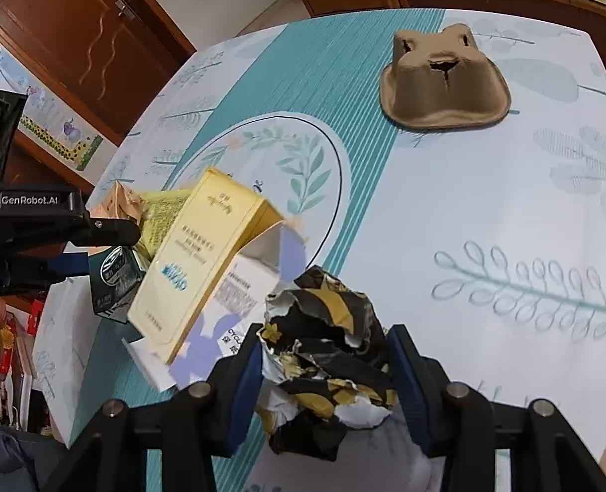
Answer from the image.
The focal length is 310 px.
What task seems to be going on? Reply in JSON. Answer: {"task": "picking up discarded packaging from a table"}
How far from the camera would you say the printed tablecloth at (550,188) is in m? Answer: 0.132
How far into the scene is the spot at pixel (127,414), counting from the camera in m? Answer: 0.064
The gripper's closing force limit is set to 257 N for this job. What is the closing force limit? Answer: 257 N
what depth is the spot at pixel (579,280) at
Use m. Answer: 0.108
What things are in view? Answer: Black and blue gripper jaws, a crumpled black and gold wrapper, a yellow box, a white and purple box, a small dark box, a brown molded carton piece and a leaf-patterned table covering are in view.
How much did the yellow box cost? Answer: I can't tell the yellow box's price from the photo.
